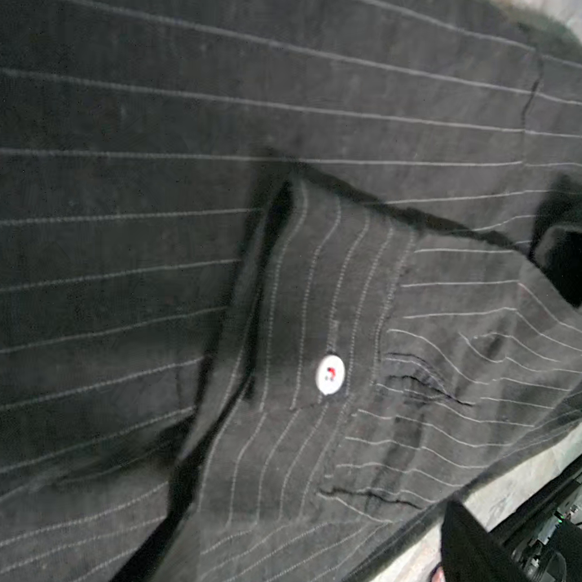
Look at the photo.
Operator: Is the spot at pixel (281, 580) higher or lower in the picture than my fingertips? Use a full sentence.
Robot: The spot at pixel (281, 580) is lower in the picture.
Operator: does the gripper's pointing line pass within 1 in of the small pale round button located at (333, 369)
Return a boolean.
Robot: true
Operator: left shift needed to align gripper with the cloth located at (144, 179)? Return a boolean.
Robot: true
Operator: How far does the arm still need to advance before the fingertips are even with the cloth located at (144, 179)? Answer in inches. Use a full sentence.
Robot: The fingertips would draw level with the cloth located at (144, 179) after a forward move of 1.0 in.
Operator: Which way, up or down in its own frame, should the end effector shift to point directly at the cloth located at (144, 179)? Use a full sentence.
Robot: In the tool frame, pointing straight at the cloth located at (144, 179) requires the gripper to move up.
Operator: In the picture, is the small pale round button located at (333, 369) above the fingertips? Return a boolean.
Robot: True.
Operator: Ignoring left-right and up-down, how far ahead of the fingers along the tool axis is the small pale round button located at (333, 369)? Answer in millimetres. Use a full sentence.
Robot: The remaining forward travel before the fingers are even with the small pale round button located at (333, 369) is 40 mm.
